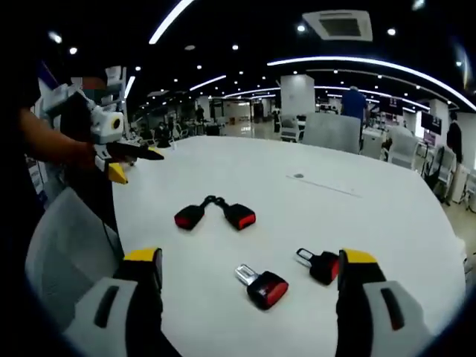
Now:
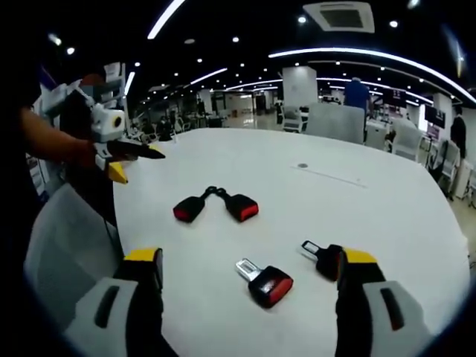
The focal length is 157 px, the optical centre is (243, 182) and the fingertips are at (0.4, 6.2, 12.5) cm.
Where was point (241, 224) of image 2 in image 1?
[239, 232]
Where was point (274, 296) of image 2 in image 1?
[271, 299]
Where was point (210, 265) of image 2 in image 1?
[210, 270]
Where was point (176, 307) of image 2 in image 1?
[176, 309]
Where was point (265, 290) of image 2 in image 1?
[262, 293]
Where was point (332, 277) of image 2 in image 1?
[325, 281]
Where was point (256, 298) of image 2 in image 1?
[254, 301]
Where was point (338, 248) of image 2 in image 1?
[330, 254]
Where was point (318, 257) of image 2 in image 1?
[312, 263]
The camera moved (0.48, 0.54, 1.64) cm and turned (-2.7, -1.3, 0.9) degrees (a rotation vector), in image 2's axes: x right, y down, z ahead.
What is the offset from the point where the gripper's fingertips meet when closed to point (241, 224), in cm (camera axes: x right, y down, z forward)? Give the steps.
Match in image 1: (239, 232)
Lens distortion: small
With the camera's turn undone = (239, 232) rotated by (2.7, 1.3, -0.9) degrees = (243, 224)
Disparity in x = 243 - 241 = 2 px, too small to triangulate
Estimated depth: about 32.0 cm
Right of the camera = (x - centre x) * depth / focal length = (241 - 243) * 32.0 / 157 = -0.4 cm
Down from the camera = (y - centre y) * depth / focal length = (224 - 182) * 32.0 / 157 = 8.6 cm
Offset = (right, down, depth) - fingertips = (-0.4, 8.6, 32.0) - (0.4, 6.2, 12.5) = (-0.8, 2.4, 19.5) cm
Between the fingers? no
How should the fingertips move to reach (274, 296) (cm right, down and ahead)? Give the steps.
Match in image 1: (271, 299)
Lens distortion: too large to triangulate
Estimated depth: about 15.7 cm
Right of the camera: about 4.0 cm
Down from the camera: about 14.4 cm
Offset = (right, down, depth) - fingertips = (4.0, 14.4, 15.7) - (0.4, 6.2, 12.5) = (3.6, 8.2, 3.2) cm
Between the fingers? no
